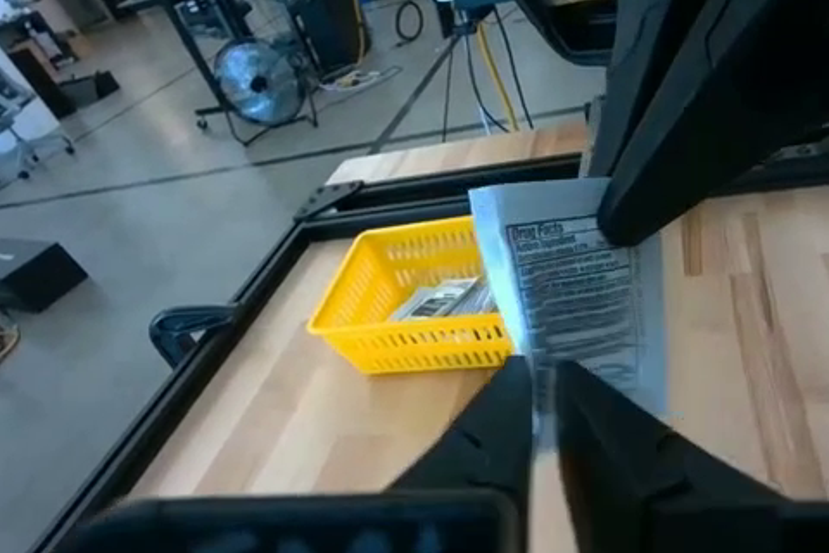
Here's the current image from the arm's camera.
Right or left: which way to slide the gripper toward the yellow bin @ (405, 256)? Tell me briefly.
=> Hmm, left.
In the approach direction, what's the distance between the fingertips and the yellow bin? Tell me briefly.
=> 327 millimetres along the approach axis.
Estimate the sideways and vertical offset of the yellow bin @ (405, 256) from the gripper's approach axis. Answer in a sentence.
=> Move the gripper 83 millimetres to the left and 75 millimetres down.
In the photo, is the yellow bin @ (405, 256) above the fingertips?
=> Yes.
